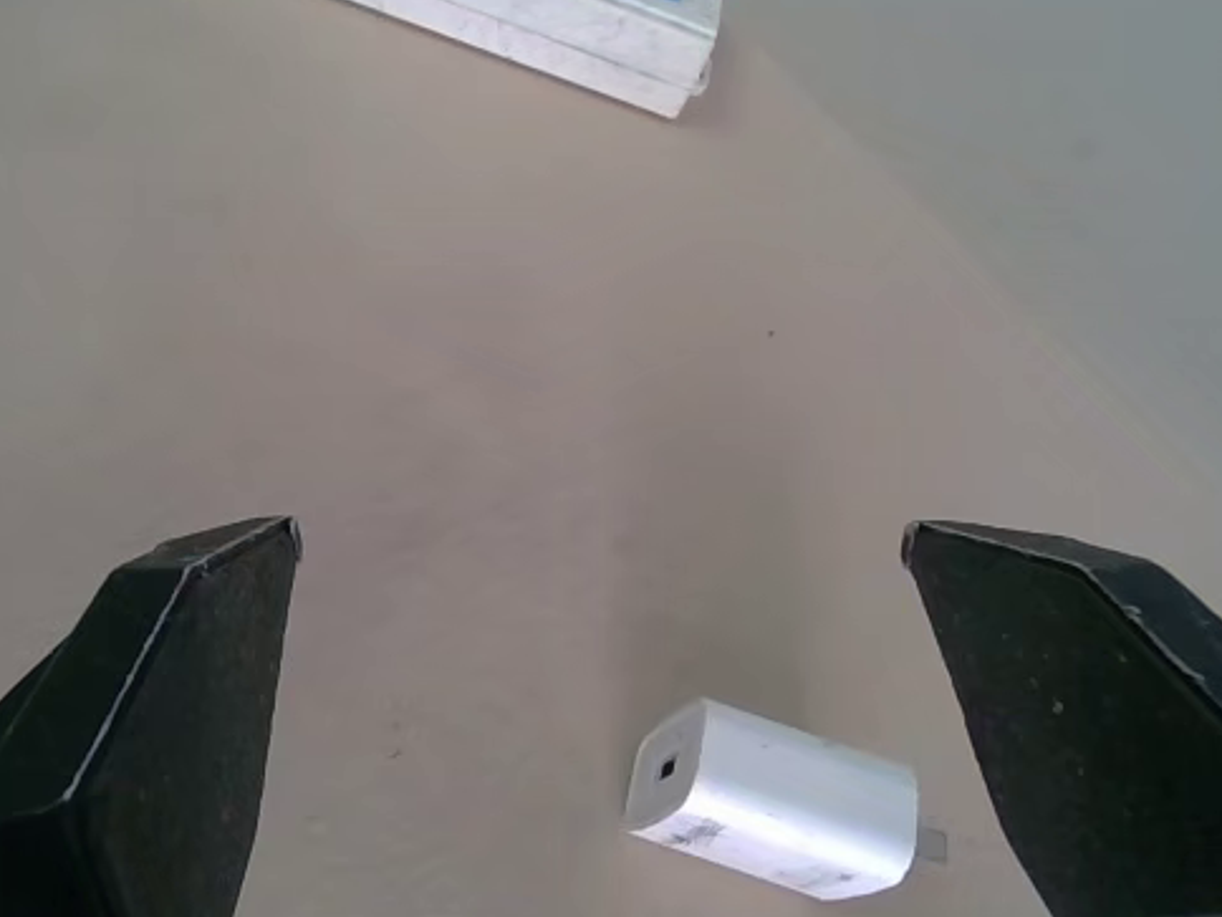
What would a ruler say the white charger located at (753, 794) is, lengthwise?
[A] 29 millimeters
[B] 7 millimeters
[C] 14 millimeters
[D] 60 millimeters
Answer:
[D] 60 millimeters
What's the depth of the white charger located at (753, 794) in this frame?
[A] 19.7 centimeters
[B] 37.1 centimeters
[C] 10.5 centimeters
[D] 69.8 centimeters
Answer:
[A] 19.7 centimeters
